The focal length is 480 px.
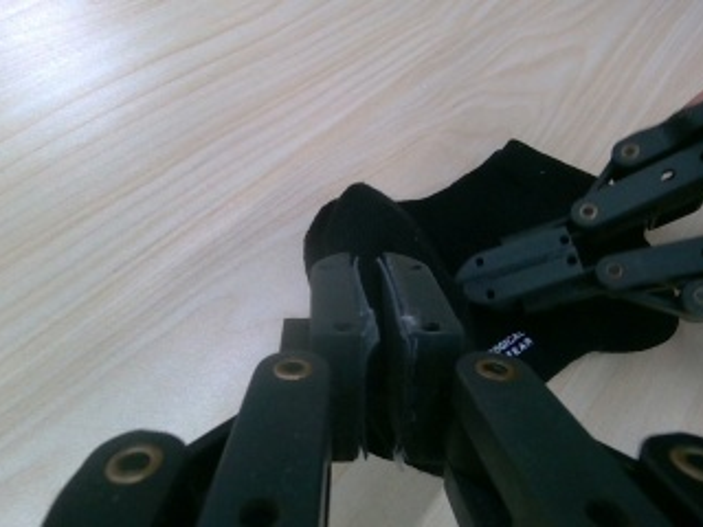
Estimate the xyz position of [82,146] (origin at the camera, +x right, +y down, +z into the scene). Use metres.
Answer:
(-0.109, -0.047, 0.184)

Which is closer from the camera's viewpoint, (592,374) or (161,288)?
(161,288)

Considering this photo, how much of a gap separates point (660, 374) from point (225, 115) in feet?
0.683

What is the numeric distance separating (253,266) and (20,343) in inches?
3.18

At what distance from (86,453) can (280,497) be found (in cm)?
11.9

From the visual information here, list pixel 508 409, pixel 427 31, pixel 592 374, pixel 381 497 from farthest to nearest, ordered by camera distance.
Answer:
pixel 427 31 > pixel 592 374 > pixel 381 497 > pixel 508 409

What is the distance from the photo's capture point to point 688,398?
192 millimetres

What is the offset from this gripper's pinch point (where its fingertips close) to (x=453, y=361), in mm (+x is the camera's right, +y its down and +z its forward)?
(14, 8, -36)

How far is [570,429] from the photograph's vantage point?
2.35 inches

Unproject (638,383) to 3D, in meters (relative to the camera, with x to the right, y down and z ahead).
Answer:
(0.110, 0.046, 0.190)

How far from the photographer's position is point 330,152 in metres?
0.210

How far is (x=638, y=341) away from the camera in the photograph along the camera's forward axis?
19.5cm

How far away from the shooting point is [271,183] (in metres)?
0.196

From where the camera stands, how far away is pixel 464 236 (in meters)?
0.196

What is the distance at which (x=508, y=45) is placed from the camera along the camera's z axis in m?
0.271

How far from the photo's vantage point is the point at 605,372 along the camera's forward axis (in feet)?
0.621

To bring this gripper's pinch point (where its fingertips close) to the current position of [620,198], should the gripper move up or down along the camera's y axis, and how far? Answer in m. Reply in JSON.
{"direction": "up", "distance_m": 0.028}

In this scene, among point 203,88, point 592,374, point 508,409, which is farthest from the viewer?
point 203,88

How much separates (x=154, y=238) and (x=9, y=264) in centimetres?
4.9

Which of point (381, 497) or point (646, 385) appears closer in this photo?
point (381, 497)

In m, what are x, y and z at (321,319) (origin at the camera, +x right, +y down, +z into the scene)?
(-0.005, 0.010, 0.081)

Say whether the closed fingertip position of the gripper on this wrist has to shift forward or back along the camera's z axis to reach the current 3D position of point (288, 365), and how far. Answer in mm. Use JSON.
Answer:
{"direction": "back", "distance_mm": 41}

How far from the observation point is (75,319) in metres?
0.155

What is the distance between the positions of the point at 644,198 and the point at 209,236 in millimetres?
146

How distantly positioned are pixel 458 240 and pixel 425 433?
12.5 centimetres

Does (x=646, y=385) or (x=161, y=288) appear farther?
(x=646, y=385)

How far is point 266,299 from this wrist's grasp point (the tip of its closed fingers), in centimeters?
6.8
